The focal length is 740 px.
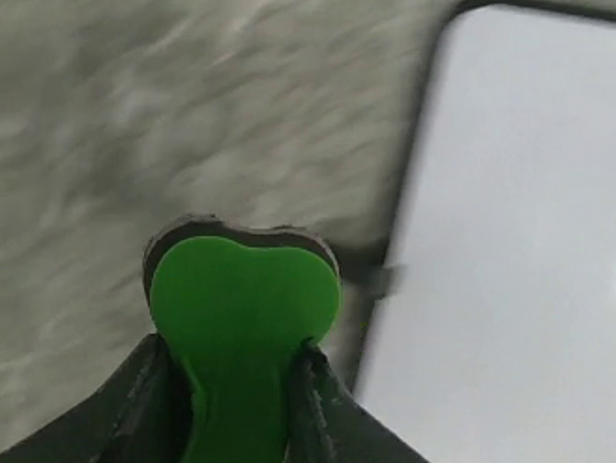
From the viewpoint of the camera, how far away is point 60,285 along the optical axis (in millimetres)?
262

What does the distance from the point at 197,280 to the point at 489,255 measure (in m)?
0.22

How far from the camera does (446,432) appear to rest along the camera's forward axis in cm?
32.0

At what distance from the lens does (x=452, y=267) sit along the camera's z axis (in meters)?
0.32

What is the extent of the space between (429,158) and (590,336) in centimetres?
10.3

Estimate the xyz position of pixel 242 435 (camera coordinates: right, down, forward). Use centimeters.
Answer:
(-1.2, 3.8, 13.5)

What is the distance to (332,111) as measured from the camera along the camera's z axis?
306mm

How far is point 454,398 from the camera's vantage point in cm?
31.9

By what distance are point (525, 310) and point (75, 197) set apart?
0.19 metres

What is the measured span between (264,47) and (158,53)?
0.142ft

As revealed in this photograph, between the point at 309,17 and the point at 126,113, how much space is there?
8.3cm

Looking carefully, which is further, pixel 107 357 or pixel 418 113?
pixel 418 113

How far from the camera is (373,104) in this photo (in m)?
0.32

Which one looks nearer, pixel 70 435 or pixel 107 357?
pixel 70 435

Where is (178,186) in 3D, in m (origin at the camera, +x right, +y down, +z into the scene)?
(-0.049, -0.017, 0.277)

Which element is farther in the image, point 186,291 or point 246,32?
point 246,32

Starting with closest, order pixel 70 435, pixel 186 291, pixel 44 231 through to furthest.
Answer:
1. pixel 70 435
2. pixel 186 291
3. pixel 44 231

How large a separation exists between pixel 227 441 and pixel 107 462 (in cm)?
5.5

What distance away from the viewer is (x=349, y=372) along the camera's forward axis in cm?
33.5

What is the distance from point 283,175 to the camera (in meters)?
0.30

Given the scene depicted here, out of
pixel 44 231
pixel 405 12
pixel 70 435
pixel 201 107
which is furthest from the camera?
pixel 405 12

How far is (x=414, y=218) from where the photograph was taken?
32.9 centimetres

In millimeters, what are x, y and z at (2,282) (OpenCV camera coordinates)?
(-107, 18, 251)
